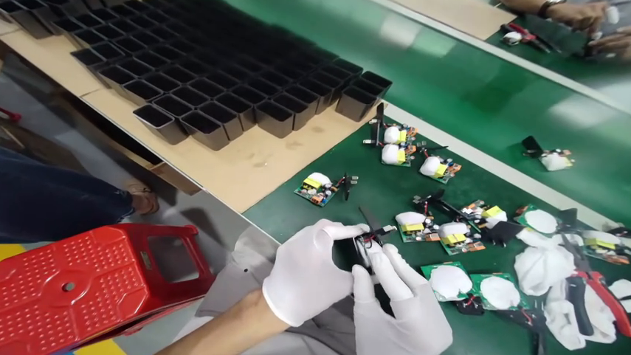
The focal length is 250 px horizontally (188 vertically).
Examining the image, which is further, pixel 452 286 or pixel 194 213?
pixel 194 213

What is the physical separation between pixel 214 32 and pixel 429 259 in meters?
0.61

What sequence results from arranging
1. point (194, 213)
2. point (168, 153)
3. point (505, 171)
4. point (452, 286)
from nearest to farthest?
1. point (452, 286)
2. point (168, 153)
3. point (505, 171)
4. point (194, 213)

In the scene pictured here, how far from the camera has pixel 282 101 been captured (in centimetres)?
37.3

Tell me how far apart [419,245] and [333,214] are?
131mm

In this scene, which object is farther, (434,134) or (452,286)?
(434,134)

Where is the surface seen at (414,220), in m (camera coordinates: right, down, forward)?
(0.135, 0.078, 0.341)

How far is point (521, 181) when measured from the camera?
43.0 cm

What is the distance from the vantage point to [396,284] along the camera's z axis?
22.7cm

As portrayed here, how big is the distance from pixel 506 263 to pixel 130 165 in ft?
4.44

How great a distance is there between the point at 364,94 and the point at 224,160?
0.27 meters

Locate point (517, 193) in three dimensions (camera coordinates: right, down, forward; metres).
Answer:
(0.346, 0.036, 0.433)

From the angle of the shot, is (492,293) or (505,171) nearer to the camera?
(492,293)

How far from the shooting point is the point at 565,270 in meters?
0.34

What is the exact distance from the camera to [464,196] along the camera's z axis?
1.304ft

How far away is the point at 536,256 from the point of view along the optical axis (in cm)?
35.1

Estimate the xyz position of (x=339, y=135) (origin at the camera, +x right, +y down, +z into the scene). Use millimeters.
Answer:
(41, -95, 421)

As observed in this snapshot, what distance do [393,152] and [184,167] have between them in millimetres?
322

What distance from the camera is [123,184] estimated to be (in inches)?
40.84

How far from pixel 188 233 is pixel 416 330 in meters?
0.98

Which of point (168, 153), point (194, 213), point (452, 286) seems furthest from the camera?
point (194, 213)

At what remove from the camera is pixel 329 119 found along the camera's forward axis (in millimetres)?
437

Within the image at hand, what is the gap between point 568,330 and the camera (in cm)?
31.7
